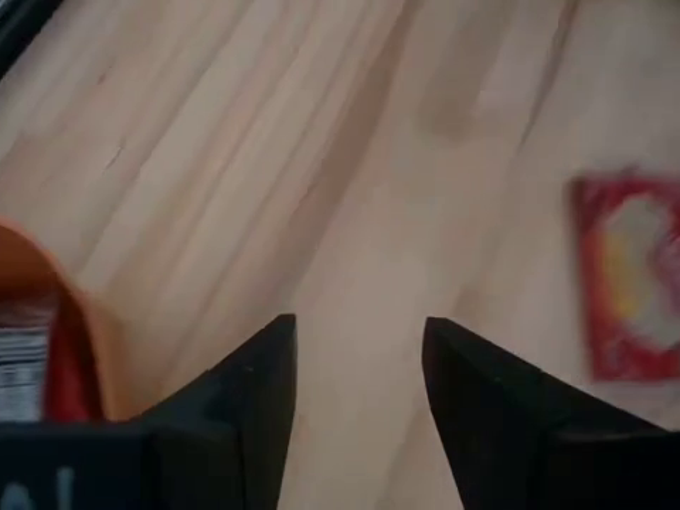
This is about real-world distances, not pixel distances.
Between the spot at pixel (207, 77) and the spot at pixel (381, 65), the distance is 14.5 cm.
The scene depth at the spot at pixel (381, 65) is 39.0 cm.
In the real scene, the spot at pixel (592, 36) and the spot at pixel (642, 206) are separated by 17.3 cm, point to point.
Checking the spot at pixel (563, 391) against the spot at pixel (642, 206), the one with less depth is the spot at pixel (563, 391).
The segment joining the spot at pixel (519, 309) and the spot at pixel (299, 309) has a length of 16.4 cm.
From the viewpoint of this photo, the spot at pixel (299, 309) is 32.4 cm away.
The spot at pixel (207, 77) sits 36.4 cm from the camera.
